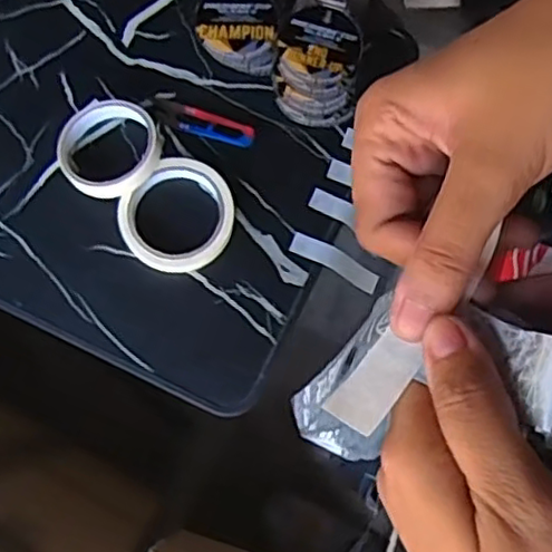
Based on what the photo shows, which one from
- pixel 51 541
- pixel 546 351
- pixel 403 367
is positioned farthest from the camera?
pixel 51 541

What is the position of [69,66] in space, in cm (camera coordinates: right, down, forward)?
(-18.9, -19.2, 64.8)

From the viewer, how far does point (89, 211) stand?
62.1 centimetres

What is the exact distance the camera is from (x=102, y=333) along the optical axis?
1.977 ft

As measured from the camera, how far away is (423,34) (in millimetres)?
1016

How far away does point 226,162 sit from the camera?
63.5 cm

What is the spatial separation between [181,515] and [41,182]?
72.0 centimetres

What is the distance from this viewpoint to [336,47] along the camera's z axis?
24.29 inches

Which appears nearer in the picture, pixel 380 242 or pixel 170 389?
pixel 380 242

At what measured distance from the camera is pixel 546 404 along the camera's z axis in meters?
0.19

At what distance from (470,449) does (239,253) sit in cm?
44.6

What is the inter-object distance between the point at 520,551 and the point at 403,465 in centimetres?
3.7

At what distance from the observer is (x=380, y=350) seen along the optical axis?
0.23 meters

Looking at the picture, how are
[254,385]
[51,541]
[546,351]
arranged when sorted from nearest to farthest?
1. [546,351]
2. [254,385]
3. [51,541]

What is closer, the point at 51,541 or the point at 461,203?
the point at 461,203

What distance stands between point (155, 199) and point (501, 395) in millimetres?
476

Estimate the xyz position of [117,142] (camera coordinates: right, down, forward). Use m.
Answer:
(-0.142, -0.120, 0.639)

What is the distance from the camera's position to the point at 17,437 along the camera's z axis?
3.378 feet

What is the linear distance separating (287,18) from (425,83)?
43.3cm

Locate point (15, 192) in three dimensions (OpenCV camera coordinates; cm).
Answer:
(-22.8, -7.3, 62.2)

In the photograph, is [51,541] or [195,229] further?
[51,541]

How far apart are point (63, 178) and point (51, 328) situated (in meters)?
0.13

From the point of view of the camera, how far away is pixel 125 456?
1.18 metres
